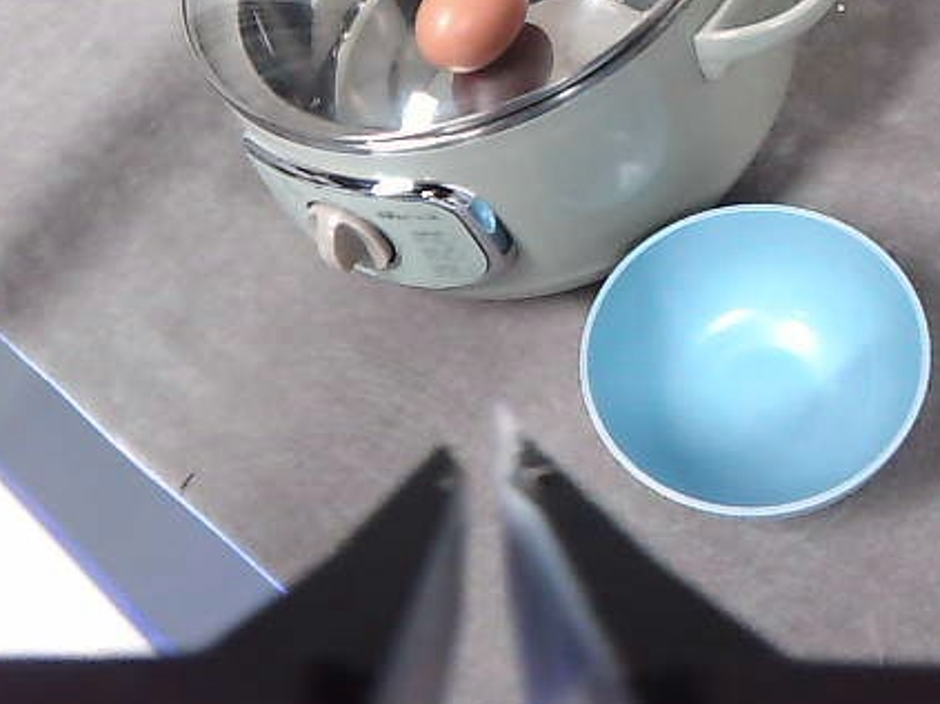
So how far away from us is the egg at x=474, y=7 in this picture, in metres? 0.436 metres
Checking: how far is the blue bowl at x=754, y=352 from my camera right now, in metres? 0.401 metres
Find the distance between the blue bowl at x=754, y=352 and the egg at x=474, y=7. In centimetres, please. 18.9 centimetres
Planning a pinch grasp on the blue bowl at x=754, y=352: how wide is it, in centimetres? 11.9 centimetres
